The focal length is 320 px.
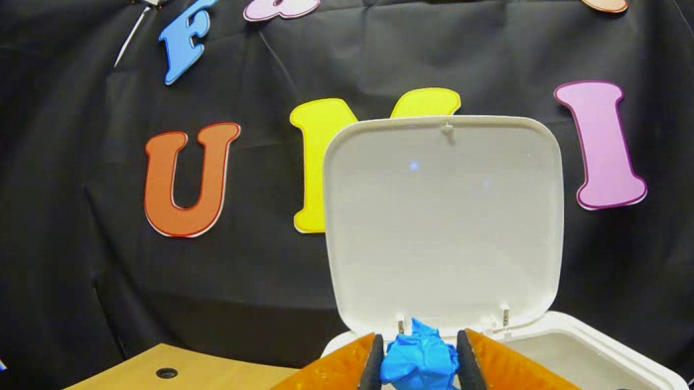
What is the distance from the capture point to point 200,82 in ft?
2.277

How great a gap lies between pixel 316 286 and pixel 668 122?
80.2 cm

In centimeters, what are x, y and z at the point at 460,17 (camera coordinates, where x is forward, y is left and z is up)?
(57.5, -22.5, 45.7)

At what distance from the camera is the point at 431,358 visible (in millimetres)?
113

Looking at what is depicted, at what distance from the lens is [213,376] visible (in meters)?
0.499

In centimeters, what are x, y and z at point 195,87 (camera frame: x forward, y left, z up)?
(69.6, 39.7, 29.8)

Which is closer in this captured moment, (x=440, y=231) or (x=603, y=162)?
(x=440, y=231)

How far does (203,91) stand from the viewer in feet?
2.260

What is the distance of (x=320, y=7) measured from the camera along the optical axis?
0.653 meters

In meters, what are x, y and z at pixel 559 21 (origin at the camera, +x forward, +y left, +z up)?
(0.495, -0.445, 0.461)

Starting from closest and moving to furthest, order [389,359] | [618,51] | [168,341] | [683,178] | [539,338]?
[389,359] < [539,338] < [683,178] < [618,51] < [168,341]

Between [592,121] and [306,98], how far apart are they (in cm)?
56.6

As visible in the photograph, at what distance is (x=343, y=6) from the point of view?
0.643 m

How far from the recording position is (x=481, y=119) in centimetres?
20.0

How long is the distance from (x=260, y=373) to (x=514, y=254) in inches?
22.38

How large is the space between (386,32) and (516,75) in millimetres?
301

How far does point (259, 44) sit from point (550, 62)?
0.654 meters

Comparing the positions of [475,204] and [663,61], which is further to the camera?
[663,61]

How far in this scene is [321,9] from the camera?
65.1 centimetres

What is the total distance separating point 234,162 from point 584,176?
67.8cm

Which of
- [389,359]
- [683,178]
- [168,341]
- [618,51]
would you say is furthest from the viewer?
[168,341]

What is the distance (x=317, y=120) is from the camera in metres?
0.605

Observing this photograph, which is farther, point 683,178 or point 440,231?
point 683,178
